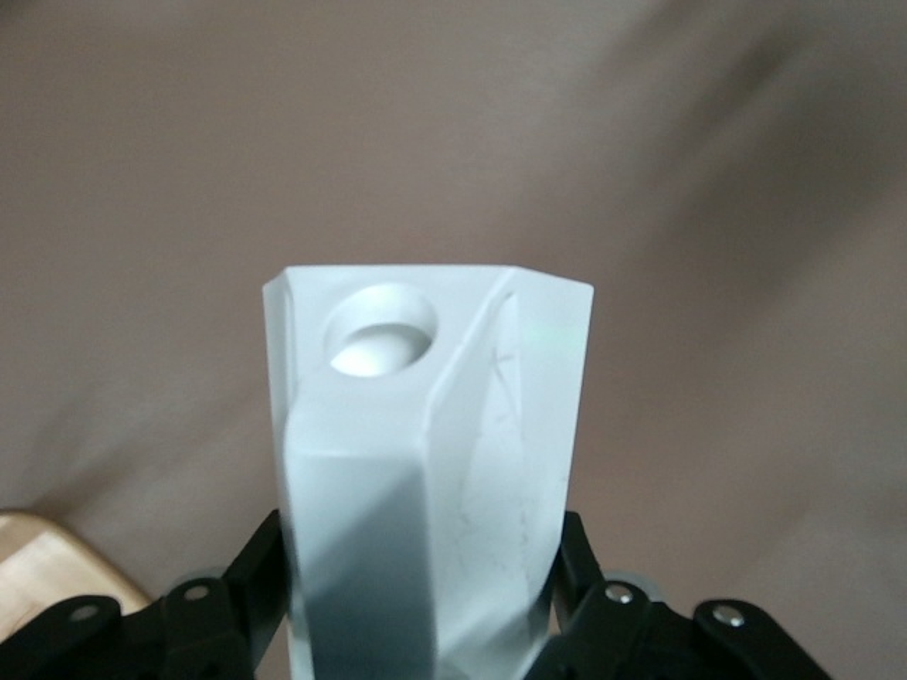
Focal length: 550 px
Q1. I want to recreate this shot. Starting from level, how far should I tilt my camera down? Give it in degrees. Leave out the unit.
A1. 82

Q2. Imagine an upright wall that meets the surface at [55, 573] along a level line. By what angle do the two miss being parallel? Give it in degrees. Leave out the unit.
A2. 89

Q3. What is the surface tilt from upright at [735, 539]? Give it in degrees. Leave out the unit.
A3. 90

